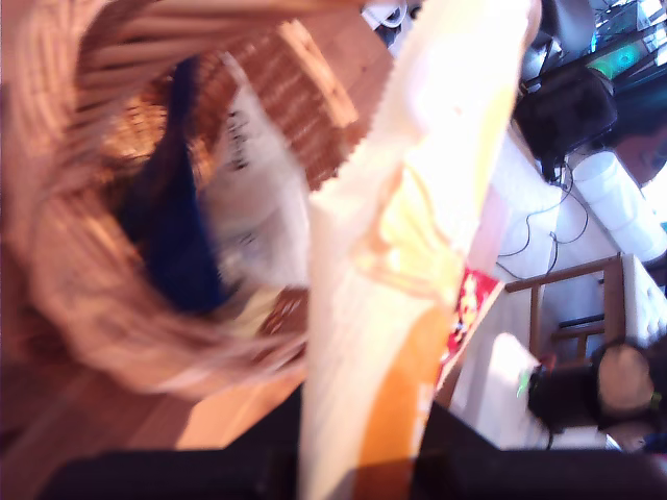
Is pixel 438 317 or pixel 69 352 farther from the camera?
pixel 69 352

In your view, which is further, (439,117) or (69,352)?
(69,352)

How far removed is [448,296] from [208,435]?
272mm

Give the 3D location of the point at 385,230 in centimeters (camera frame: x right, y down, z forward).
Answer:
(0.7, -0.4, 7.2)

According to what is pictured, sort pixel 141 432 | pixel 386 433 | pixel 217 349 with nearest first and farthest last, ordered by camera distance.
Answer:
pixel 386 433 → pixel 217 349 → pixel 141 432

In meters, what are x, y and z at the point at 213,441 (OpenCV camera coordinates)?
(-0.082, 0.120, 0.305)

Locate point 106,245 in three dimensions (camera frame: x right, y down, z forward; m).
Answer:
(-0.091, -0.004, 0.185)

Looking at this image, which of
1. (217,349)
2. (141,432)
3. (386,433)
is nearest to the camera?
(386,433)

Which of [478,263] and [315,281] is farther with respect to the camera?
[478,263]

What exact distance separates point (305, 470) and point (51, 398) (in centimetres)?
24.5

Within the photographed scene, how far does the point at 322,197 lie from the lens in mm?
78

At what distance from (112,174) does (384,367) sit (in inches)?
11.02

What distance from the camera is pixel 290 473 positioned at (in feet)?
0.216

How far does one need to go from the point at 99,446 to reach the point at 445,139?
10.72 inches

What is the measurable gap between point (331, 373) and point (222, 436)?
26.7 cm

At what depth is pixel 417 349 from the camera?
7.5 cm

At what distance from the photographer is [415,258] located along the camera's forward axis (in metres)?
0.074

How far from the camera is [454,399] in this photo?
452mm

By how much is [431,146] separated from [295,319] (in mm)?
185

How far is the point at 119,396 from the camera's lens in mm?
278

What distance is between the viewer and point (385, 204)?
0.073 metres

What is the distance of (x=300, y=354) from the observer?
23.1 centimetres

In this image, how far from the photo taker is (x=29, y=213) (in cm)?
18.9
